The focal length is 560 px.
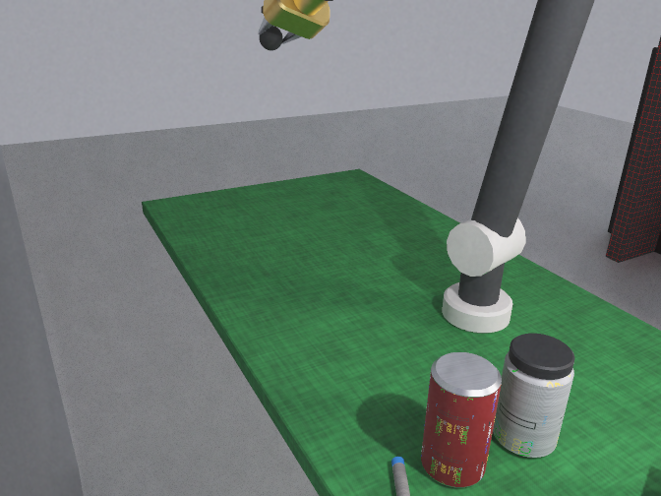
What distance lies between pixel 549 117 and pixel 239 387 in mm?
1355

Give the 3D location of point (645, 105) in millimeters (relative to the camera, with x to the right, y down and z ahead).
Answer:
(1310, -590, 2325)

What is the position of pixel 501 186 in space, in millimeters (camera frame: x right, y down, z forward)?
(219, -79, 720)

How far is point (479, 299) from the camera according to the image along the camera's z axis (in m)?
0.803

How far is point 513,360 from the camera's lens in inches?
22.33

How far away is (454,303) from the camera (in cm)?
81.3

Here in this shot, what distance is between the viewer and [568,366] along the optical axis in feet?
1.800

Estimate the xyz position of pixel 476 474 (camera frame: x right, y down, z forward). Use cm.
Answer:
(14.4, 22.3, 55.3)

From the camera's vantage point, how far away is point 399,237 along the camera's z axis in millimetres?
1104

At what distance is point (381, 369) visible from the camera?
28.70 inches

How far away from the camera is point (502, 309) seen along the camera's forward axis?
80.0 centimetres

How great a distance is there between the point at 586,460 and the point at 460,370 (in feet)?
0.635

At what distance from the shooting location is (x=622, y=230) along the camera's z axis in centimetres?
253.2

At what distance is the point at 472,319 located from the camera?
0.795 meters

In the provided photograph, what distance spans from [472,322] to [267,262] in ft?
1.255

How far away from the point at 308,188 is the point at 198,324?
0.943 metres
